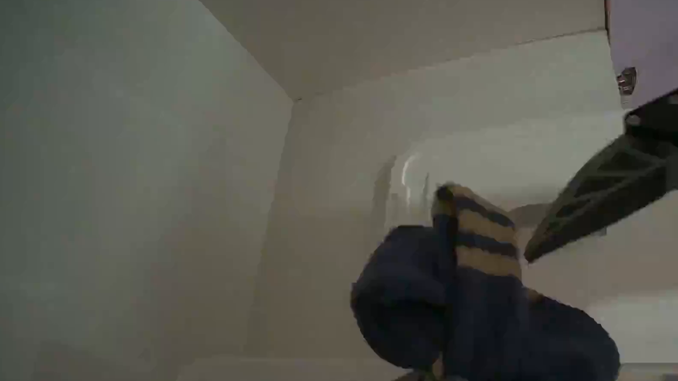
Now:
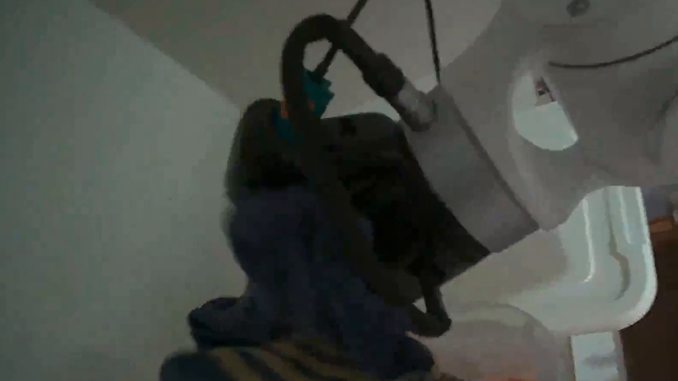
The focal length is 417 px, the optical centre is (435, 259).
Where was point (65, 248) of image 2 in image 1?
[33, 206]
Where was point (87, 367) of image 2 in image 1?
[52, 369]
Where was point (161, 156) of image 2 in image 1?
[162, 100]
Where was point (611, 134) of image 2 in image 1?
moved
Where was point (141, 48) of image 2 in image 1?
out of view
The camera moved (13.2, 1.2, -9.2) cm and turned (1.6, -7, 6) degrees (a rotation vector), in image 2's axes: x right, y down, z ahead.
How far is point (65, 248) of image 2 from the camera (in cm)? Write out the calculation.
Match in image 1: (33, 206)
Lens distortion: too large to triangulate
Estimated depth ≈ 46.1 cm
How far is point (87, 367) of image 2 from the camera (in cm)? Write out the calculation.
Match in image 1: (52, 369)
Lens distortion: too large to triangulate
Estimated depth ≈ 45.8 cm
